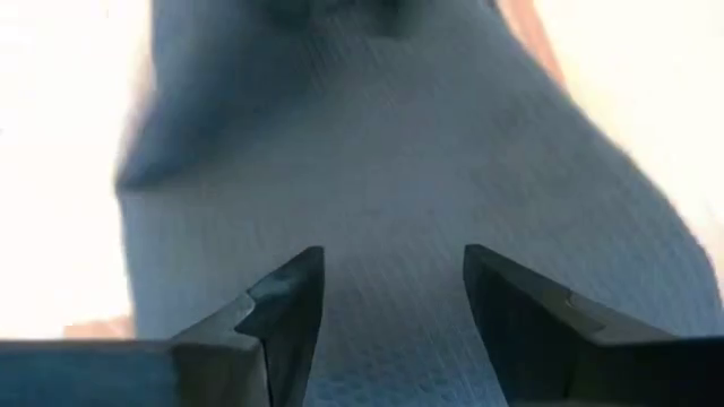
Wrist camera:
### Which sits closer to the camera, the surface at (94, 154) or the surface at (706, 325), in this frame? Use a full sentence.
From the camera's viewpoint, the closer of the surface at (94, 154) and the surface at (706, 325) is the surface at (706, 325).

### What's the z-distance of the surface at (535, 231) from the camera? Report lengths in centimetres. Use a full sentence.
The distance from the camera to the surface at (535, 231) is 14.4 cm.

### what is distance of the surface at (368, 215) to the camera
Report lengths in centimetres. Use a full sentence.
Measured from the camera, the surface at (368, 215) is 14.9 cm away.

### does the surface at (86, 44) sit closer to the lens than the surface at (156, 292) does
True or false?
False.

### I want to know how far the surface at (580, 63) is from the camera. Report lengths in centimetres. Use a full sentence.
The distance from the camera to the surface at (580, 63) is 17.7 cm.

